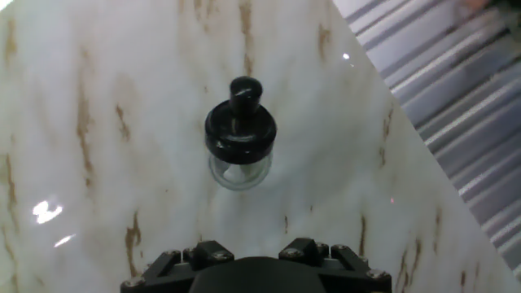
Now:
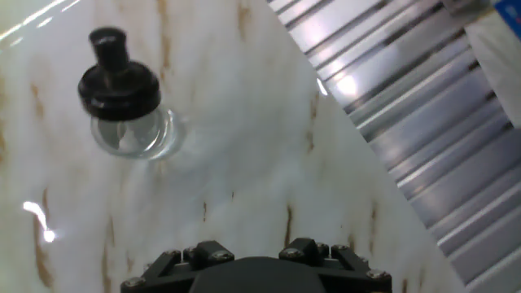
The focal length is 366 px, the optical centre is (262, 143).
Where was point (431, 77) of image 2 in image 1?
[492, 96]
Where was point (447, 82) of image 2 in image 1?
[505, 100]
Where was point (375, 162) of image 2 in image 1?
[440, 175]
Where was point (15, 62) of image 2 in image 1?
[97, 83]
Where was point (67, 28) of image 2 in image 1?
[149, 49]
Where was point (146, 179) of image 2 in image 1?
[232, 196]
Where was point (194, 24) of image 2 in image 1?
[275, 44]
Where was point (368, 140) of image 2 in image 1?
[434, 153]
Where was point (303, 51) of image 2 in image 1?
[378, 71]
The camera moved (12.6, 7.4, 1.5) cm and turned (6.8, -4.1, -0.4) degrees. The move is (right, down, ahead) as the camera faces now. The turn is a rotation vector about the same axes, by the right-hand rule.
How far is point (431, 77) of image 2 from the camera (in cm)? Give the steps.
Match in image 1: (492, 96)
Lens distortion: small
Without the rotation = (492, 96) rotated by (-6.8, 4.1, 0.4) degrees = (528, 140)
Parallax in x = 528 - 431 = 97 px
Pixels from centre = 528 - 262 = 266 px
Depth = (focal length * move right - pixels from centre * move ahead) / parallax = (366 * 12.6 - 266 * 1.5) / 97 = (4611.6 - 399) / 97 = 4212.6 / 97 = 43.4 cm
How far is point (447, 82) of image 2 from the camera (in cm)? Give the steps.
Match in image 1: (505, 100)
Lens distortion: small
Without the rotation = (505, 100) rotated by (-6.8, 4.1, 0.4) degrees = (543, 144)
Parallax in x = 543 - 447 = 96 px
Pixels from centre = 543 - 262 = 281 px
Depth = (focal length * move right - pixels from centre * move ahead) / parallax = (366 * 12.6 - 281 * 1.5) / 96 = (4611.6 - 421.5) / 96 = 4190.1 / 96 = 43.6 cm
